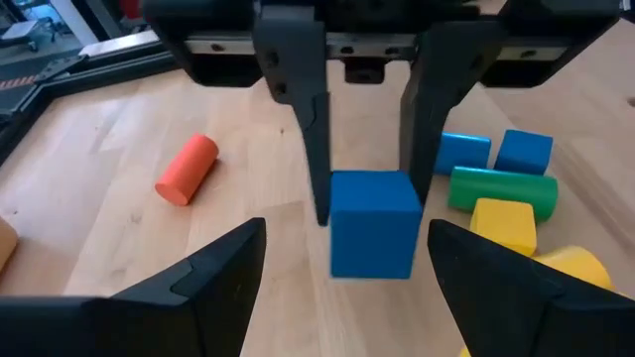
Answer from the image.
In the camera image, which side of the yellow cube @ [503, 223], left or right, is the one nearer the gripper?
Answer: left
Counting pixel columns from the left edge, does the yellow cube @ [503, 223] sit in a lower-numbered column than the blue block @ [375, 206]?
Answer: no
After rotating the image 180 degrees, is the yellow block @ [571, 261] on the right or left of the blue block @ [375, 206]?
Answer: left
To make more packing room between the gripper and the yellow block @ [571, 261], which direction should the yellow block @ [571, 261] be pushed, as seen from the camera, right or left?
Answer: right
